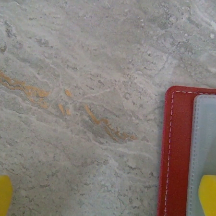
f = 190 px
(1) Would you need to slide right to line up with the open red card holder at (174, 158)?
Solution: Yes
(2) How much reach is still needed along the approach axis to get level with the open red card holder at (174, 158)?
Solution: 1.2 centimeters
